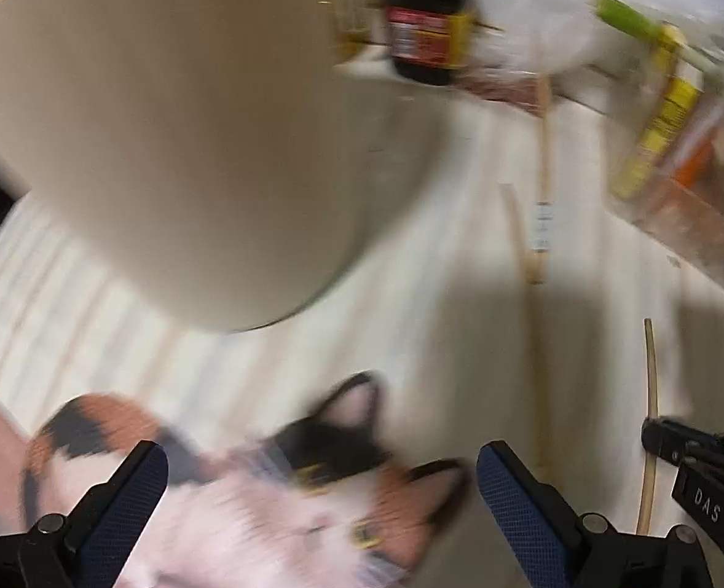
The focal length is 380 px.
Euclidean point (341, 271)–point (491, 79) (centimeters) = 22
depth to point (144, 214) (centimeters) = 11
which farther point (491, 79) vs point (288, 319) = point (491, 79)
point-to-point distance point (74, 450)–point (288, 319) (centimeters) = 17
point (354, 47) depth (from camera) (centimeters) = 31
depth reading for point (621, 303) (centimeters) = 21
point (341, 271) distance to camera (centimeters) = 22
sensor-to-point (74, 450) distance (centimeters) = 18
